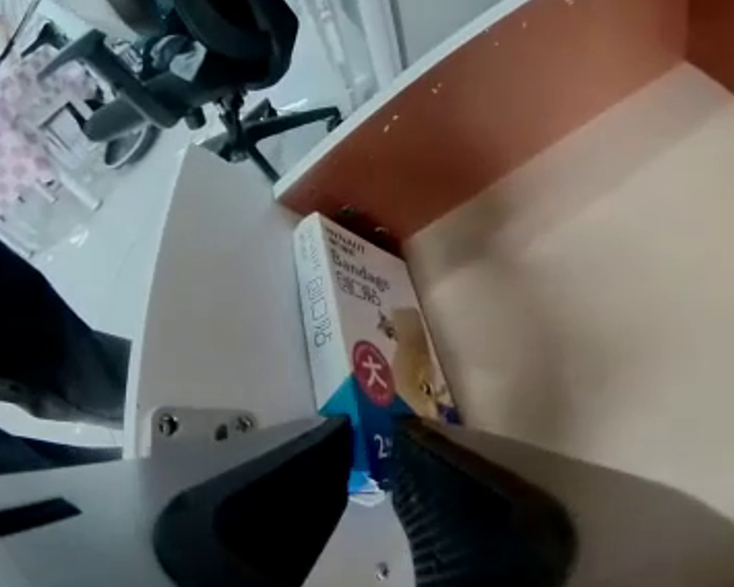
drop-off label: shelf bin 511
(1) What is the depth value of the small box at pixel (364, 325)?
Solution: Looks like 0.142 meters.
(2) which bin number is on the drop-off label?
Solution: the label says bin 511.
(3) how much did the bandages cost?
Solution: can't tell from the photo.
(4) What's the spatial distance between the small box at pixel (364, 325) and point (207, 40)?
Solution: Best guess: 0.665 meters.
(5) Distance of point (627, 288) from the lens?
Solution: That's 0.118 meters.
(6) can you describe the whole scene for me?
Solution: a box of bandages sits in the corner of a pale surface with a reddish-brown side wall, right by the dark tips of a gripper. in the background there's a black office chair on a light floor, and some dark fabric shows at the left edge.
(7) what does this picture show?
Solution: it shows a gripper reaching toward a white and blue box of bandages, with a black office chair in the background.
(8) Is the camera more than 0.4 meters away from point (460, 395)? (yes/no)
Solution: no
